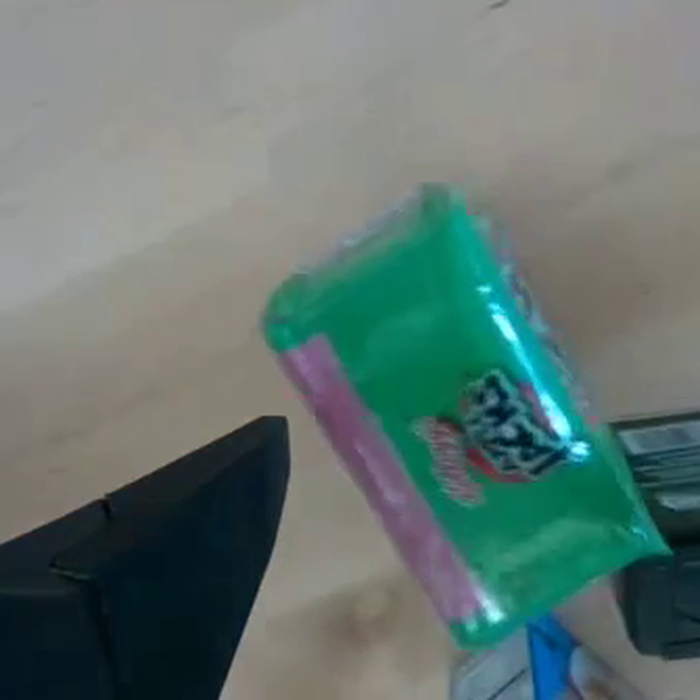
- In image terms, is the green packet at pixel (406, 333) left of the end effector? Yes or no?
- Yes.
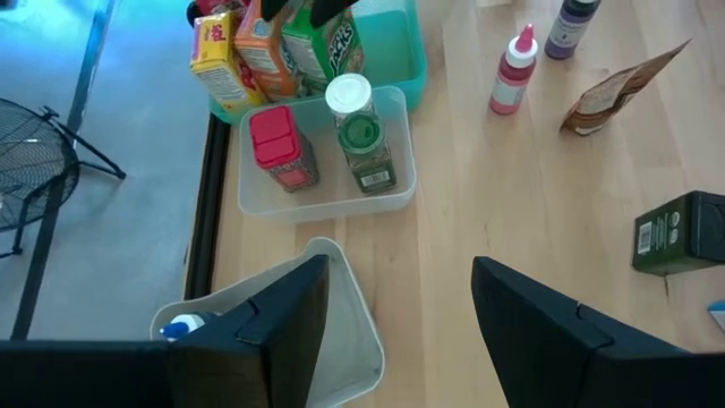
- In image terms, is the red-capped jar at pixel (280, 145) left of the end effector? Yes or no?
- Yes.
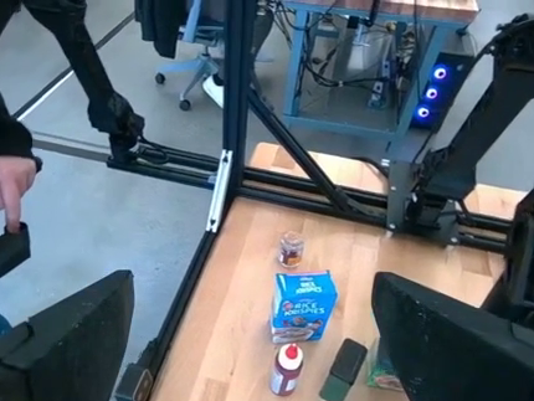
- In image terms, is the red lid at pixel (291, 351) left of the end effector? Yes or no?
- No.
